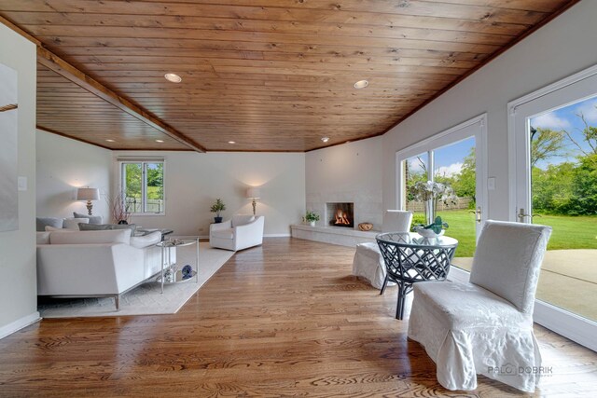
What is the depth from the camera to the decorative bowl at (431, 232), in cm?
236.9
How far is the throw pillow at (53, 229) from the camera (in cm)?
265.4
